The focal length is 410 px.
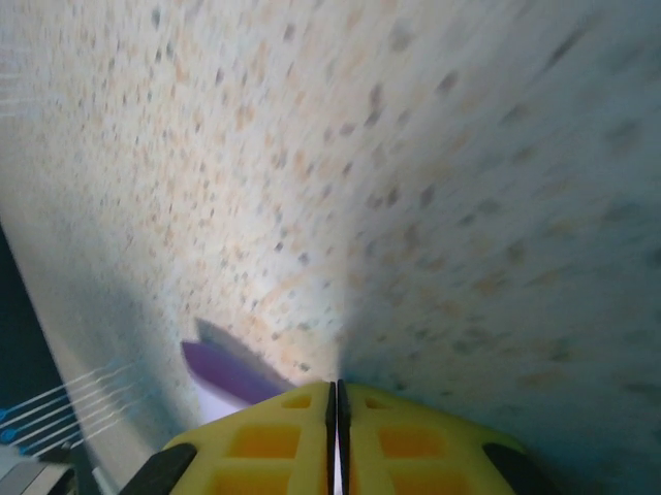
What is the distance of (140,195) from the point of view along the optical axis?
0.480ft

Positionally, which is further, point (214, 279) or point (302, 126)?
point (214, 279)

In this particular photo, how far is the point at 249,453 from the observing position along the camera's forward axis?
0.230ft

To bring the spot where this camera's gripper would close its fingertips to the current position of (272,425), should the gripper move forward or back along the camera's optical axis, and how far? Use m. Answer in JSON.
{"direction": "back", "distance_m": 0.023}

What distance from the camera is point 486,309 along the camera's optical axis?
6.1 cm

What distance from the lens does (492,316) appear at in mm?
60

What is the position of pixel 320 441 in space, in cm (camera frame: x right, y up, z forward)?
(-0.2, -3.0, 6.4)

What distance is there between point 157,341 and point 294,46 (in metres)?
0.161

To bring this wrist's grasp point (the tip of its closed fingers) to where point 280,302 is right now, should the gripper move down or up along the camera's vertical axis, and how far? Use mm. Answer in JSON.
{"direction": "up", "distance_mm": 22}

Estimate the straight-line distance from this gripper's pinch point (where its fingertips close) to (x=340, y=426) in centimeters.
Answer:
1.0

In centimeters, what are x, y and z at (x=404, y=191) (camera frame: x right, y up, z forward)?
(1.2, 1.0, 6.5)

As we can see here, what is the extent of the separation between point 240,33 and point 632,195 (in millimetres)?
74

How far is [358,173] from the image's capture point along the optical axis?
0.070m

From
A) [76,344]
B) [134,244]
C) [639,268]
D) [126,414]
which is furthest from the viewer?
[76,344]

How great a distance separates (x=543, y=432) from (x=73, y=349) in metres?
0.472

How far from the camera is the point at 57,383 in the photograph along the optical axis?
64.9 centimetres

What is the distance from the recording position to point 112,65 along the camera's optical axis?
0.129 m

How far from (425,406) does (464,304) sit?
0.94 inches

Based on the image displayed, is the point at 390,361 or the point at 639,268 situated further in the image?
the point at 390,361

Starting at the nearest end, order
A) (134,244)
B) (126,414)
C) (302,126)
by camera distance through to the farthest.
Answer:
(302,126), (134,244), (126,414)

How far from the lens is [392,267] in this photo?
72 mm

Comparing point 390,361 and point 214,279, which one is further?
point 214,279

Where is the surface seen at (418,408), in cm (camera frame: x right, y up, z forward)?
(1.6, -2.9, 7.4)

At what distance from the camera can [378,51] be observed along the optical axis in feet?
0.197

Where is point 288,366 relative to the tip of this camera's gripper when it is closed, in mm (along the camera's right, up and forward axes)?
(-13, 4, 16)

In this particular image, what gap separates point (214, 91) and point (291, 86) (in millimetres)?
28

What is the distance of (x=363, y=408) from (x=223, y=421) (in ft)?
0.082
